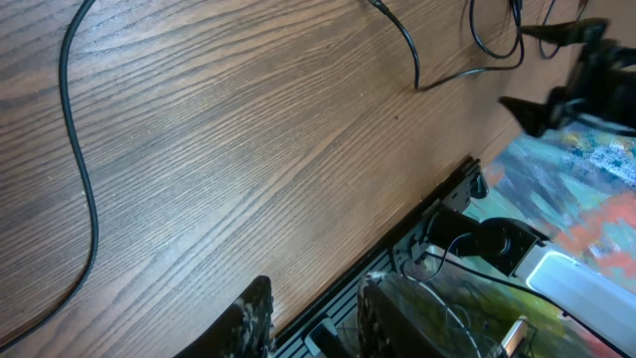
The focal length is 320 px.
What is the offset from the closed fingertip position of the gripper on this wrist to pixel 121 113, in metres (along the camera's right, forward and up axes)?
(-0.146, 0.144, 0.083)

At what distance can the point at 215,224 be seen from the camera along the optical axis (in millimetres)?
316

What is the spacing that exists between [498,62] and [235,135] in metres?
0.478

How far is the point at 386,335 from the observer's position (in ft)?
0.203

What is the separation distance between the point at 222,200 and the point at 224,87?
0.106m

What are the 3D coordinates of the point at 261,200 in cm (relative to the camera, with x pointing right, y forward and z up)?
(-6.0, 34.1, -2.2)

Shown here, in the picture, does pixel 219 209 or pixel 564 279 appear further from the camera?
pixel 564 279

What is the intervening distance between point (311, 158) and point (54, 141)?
0.741 ft

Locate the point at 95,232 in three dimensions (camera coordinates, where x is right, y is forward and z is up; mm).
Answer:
(-176, 252, -42)

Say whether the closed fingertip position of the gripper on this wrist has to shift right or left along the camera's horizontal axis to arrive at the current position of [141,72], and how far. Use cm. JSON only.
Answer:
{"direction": "left", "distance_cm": 13.1}

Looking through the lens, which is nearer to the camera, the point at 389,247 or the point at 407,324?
the point at 407,324

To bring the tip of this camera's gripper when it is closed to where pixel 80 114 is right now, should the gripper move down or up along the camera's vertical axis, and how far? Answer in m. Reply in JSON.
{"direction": "up", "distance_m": 0.079}

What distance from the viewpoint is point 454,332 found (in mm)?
1393

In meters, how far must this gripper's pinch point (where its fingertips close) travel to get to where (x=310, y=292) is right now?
0.361

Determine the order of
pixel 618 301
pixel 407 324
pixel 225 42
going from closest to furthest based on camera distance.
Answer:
1. pixel 407 324
2. pixel 225 42
3. pixel 618 301

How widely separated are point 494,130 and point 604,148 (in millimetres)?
428

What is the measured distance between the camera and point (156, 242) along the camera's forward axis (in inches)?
11.28

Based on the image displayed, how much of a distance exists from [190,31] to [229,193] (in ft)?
0.476

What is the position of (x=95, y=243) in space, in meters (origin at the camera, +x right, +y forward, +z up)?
(-0.177, 0.255, -0.051)

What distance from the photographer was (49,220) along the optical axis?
23.3cm

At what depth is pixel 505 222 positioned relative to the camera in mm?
421

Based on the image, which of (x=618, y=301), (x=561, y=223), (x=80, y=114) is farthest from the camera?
(x=561, y=223)

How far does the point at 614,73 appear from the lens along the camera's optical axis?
36.1cm

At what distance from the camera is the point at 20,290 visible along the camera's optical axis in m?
0.236

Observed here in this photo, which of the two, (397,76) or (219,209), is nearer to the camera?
(219,209)

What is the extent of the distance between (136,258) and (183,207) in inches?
2.27

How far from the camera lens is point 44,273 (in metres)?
0.242
